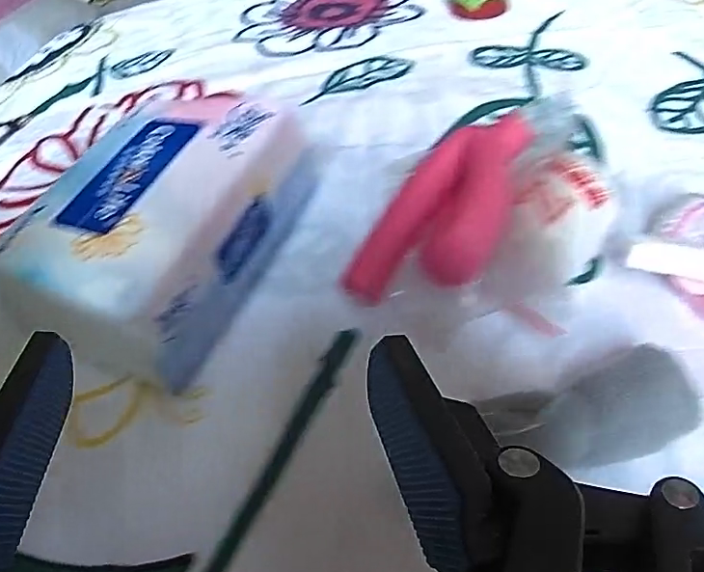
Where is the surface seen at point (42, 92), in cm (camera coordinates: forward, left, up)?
(44.6, 26.6, 16.6)

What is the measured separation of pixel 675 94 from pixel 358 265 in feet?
0.689

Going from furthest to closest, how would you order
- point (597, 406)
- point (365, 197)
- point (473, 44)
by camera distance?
point (473, 44) > point (365, 197) > point (597, 406)

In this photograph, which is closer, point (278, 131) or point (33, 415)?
point (33, 415)

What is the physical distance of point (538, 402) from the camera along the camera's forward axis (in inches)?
6.23

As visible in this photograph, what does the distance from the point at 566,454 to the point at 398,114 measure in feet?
0.673

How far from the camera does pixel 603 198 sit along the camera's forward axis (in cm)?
19.3

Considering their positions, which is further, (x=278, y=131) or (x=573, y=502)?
(x=278, y=131)

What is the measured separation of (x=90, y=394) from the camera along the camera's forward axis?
0.212 metres

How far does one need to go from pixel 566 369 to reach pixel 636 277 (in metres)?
0.049

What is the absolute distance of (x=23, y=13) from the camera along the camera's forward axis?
4.717ft

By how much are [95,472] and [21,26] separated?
1684mm

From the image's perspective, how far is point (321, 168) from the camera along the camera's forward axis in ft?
0.936

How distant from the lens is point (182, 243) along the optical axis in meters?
0.195

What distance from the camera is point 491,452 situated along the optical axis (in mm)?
88

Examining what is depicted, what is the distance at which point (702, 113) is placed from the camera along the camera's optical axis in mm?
259

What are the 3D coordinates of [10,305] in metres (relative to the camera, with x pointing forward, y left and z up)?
(0.219, 0.141, -0.012)

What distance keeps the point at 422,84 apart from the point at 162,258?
0.643ft

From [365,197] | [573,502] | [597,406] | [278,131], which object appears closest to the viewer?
[573,502]

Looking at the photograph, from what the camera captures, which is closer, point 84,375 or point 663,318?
point 663,318

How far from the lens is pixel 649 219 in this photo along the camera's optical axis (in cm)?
22.3

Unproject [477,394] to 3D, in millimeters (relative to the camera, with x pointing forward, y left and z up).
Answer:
(189, -42, -35)

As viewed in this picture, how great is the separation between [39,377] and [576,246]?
161 mm
